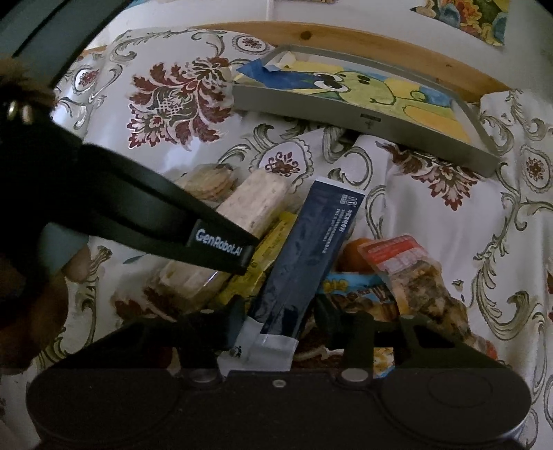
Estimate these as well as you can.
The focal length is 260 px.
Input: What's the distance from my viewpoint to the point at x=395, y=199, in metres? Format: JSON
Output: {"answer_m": 0.239}
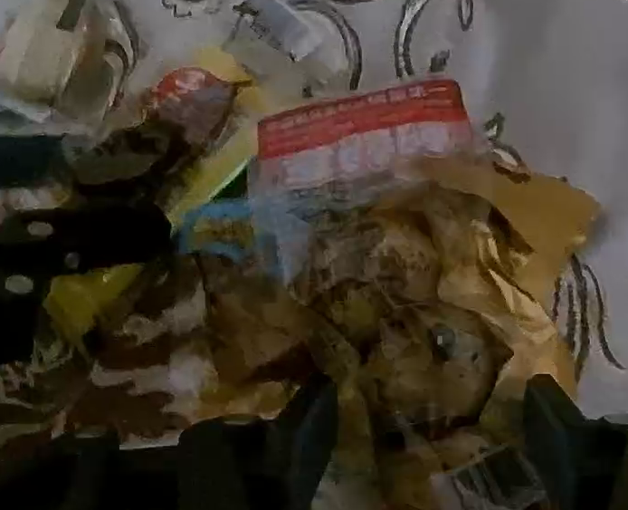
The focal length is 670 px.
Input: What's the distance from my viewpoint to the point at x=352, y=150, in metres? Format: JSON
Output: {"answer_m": 0.170}
